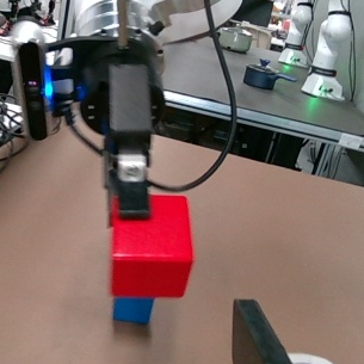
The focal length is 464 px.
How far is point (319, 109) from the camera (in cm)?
208.4
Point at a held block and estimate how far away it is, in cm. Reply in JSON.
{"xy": [149, 245], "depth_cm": 37.7}
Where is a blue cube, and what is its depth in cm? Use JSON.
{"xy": [134, 309], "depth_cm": 59.9}
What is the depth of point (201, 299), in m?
0.679
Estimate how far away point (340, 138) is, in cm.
177.8
